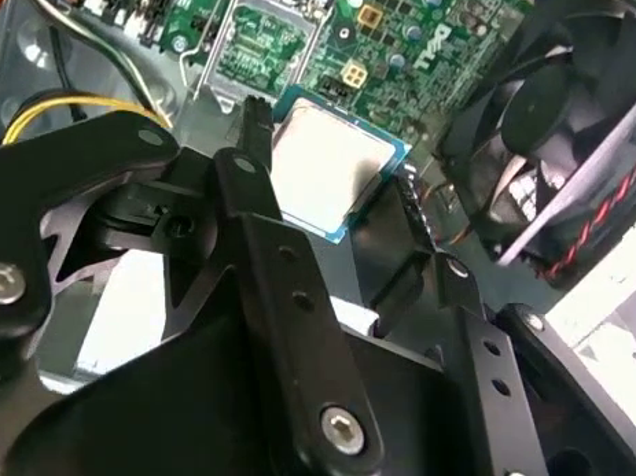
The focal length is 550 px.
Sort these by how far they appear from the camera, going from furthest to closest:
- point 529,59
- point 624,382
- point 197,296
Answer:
point 624,382
point 529,59
point 197,296

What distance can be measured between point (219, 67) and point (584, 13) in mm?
174

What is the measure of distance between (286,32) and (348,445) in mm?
256

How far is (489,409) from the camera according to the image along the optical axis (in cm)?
8.2

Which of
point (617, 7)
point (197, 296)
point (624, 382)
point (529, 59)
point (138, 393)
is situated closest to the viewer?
point (138, 393)

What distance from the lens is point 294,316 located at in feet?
0.25

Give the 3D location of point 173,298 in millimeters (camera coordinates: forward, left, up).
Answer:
(106, 28, -12)

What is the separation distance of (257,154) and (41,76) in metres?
0.24

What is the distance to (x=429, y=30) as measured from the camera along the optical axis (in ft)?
0.94

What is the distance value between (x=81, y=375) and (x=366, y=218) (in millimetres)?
138

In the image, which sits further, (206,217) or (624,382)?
(624,382)

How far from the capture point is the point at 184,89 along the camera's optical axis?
1.004ft

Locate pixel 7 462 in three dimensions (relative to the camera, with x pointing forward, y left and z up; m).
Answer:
(0.054, 0.031, -0.023)

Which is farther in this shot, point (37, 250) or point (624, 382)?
point (624, 382)

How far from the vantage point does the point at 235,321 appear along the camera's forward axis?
80 millimetres

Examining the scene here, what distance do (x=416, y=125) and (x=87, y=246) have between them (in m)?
0.25

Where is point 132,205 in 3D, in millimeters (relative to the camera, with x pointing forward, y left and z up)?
(101, 35, 6)

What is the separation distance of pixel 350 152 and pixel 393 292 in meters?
0.04

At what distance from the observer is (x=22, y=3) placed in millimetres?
272

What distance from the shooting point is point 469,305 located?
111 mm

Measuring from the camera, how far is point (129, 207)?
102 mm

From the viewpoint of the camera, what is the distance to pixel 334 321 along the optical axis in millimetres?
80

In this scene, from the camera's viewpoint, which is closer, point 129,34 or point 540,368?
point 540,368
